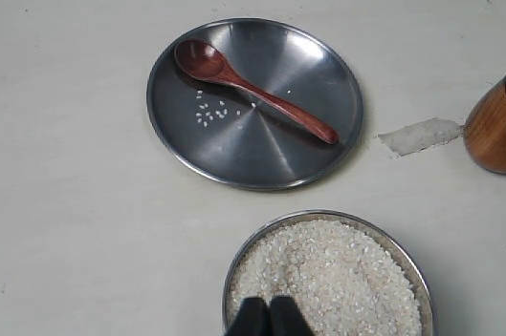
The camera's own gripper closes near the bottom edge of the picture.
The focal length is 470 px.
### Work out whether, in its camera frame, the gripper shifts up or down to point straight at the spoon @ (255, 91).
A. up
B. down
A

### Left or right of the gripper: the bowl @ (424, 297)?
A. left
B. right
B

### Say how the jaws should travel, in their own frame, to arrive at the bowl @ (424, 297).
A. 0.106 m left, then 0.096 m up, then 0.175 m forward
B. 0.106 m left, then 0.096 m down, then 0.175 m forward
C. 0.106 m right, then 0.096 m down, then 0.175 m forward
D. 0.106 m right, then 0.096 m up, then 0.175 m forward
C

